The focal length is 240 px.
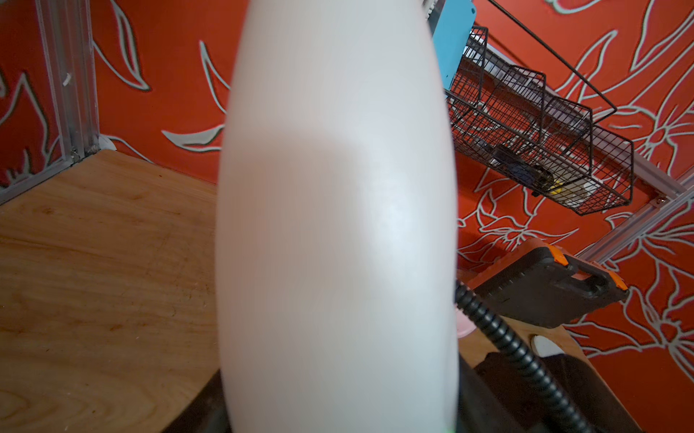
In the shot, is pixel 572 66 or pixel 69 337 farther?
pixel 572 66

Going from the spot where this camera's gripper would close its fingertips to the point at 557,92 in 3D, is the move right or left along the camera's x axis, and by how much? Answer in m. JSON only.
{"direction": "right", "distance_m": 0.383}

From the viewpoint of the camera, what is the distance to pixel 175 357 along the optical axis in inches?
9.95

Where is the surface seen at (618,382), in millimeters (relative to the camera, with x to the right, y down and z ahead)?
(666, 407, 605)

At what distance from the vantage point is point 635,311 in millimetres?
611

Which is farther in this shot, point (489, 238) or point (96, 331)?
point (489, 238)

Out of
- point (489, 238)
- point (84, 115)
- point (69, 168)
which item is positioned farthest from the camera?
point (489, 238)

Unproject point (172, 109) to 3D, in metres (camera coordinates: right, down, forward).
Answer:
(-0.309, -0.161, 0.418)

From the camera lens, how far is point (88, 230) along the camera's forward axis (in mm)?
307

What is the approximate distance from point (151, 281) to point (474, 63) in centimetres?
53.8

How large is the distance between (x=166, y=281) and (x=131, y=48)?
33.8 cm

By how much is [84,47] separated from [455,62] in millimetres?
529

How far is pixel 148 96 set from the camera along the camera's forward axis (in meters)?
0.404

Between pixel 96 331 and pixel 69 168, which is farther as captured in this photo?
pixel 69 168

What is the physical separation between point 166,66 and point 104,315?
344 mm

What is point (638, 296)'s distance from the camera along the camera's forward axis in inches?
24.21

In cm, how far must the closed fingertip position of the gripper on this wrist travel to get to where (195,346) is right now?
26.0

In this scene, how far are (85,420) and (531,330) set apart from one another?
756 millimetres

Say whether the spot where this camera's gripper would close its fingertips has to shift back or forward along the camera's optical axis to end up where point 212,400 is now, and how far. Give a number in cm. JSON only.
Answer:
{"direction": "back", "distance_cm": 4.0}

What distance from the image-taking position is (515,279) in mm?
464

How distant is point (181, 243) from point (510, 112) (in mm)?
593

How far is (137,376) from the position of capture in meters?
0.230

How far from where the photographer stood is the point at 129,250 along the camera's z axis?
0.311 m

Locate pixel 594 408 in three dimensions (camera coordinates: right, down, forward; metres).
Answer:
(0.110, 0.085, 0.109)

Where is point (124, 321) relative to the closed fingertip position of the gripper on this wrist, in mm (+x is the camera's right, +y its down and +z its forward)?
(-239, 61, 161)

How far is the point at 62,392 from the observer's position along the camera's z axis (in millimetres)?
204

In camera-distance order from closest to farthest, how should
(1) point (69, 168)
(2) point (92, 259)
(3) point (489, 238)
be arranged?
1. (2) point (92, 259)
2. (1) point (69, 168)
3. (3) point (489, 238)
